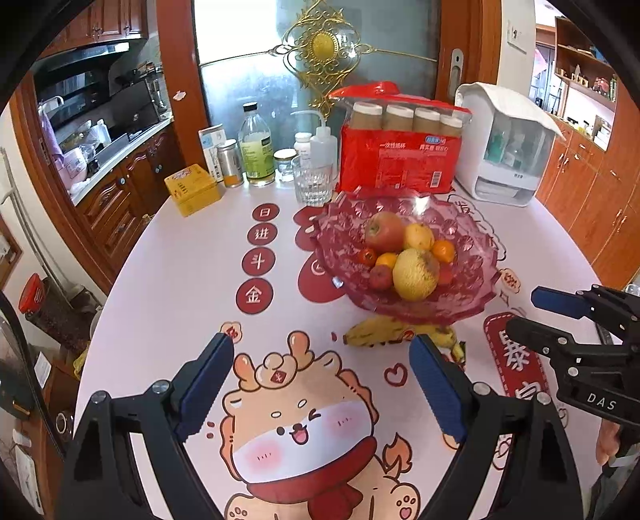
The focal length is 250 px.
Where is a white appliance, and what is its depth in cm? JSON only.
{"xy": [507, 139], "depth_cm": 39.2}
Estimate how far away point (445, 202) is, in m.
0.375
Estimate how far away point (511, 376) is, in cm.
23.7
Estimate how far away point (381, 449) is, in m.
0.204
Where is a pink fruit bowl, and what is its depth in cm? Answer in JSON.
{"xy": [339, 233], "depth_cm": 36.5}
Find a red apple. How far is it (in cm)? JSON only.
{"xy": [385, 228], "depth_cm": 34.1}
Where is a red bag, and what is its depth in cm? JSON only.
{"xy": [416, 161], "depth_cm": 44.0}
